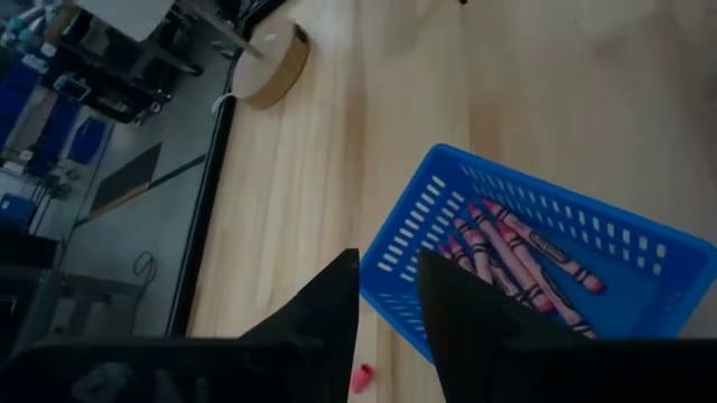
distance from the red scrap at pixel <361, 378> to the spot at <243, 193> - 0.30 metres
extra depth of the spot at <243, 193> over the red scrap at pixel <361, 378> - 0.22 metres
the spot at <392, 340> distance from lens - 0.27 metres
